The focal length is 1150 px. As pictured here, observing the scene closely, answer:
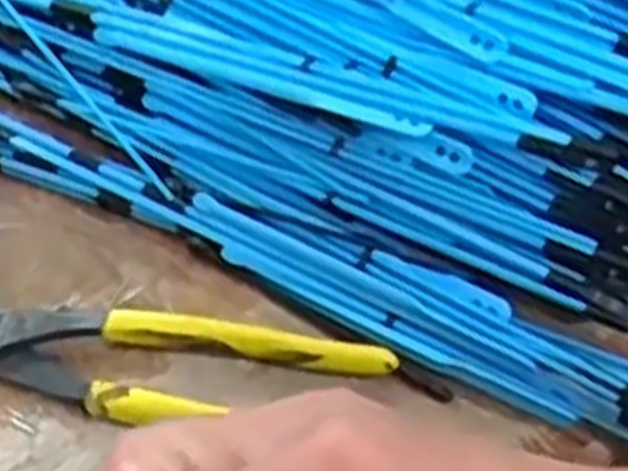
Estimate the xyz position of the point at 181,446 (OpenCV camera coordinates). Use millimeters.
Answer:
(-27, 43, 231)

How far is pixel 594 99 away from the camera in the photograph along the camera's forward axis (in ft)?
1.472

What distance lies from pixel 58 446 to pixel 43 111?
17.0 centimetres

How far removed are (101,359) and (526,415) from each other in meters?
0.155

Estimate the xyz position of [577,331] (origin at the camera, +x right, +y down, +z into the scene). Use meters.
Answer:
(0.096, 0.036, 0.442)

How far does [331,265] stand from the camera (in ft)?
1.460

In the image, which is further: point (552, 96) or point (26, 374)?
point (552, 96)

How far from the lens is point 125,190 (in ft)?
1.535

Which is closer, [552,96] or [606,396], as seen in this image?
[606,396]

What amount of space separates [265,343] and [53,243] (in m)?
0.102

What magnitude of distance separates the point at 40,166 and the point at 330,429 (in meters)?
0.296

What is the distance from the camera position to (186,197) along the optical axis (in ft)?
1.519

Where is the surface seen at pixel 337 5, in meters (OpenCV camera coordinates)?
(0.008, -0.091, 0.482)

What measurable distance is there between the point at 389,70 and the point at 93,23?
12.5 centimetres

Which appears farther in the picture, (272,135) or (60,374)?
(272,135)

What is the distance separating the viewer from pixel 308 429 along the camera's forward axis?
0.707 feet

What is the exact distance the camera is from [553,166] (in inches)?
17.15

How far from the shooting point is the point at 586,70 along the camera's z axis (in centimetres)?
45.3

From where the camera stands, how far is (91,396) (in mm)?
402

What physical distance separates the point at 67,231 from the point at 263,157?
0.278 feet

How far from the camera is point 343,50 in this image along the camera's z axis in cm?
47.2
